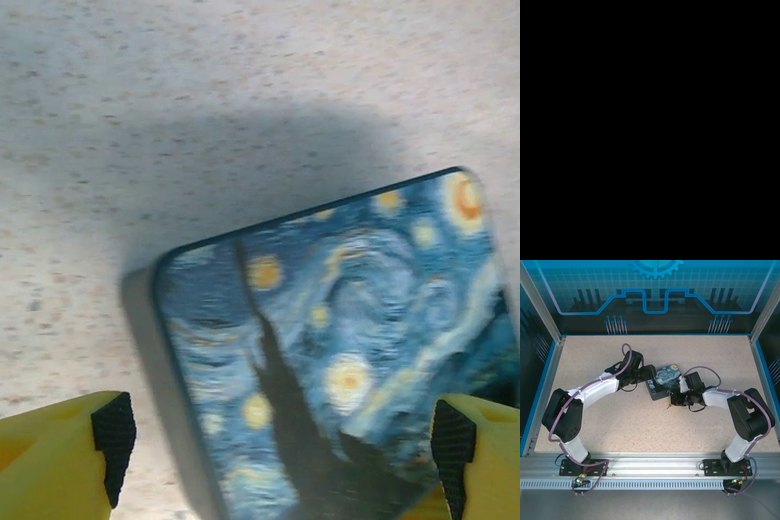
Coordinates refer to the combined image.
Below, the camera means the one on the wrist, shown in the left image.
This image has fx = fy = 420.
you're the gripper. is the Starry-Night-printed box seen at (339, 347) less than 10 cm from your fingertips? Yes
